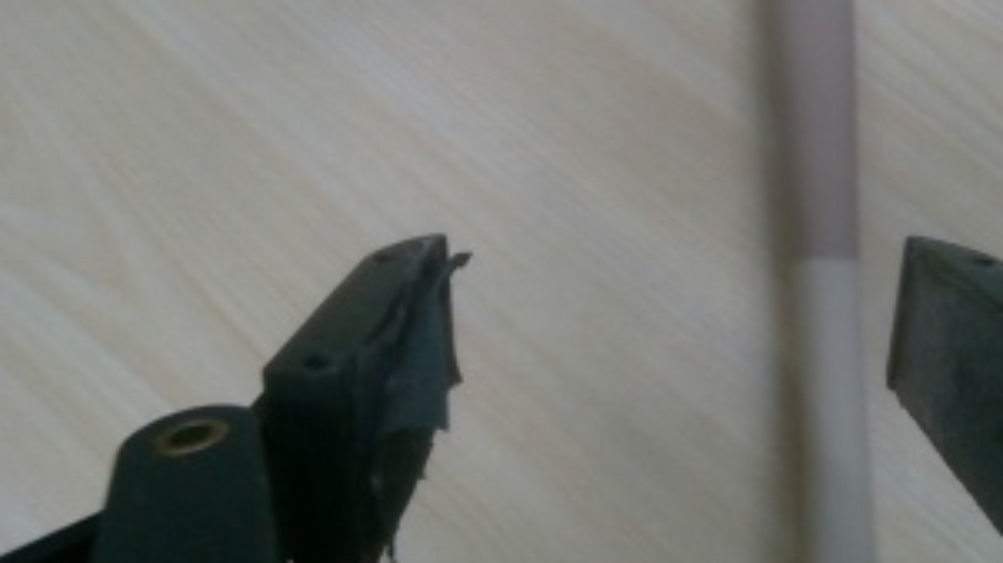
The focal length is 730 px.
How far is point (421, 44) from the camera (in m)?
0.196
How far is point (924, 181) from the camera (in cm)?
18.7
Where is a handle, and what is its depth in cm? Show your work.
Pixel: (814, 134)
Endpoints: (788, 247), (858, 243)
Span in the image = √((858 − 788)² + (247 − 243)²) = 70 px
Physical span ≈ 1.6 cm
Distance from the camera = focal length × physical span ÷ span in the image = 730 × 1.6 ÷ 70 = 16.7 cm
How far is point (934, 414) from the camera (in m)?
0.092
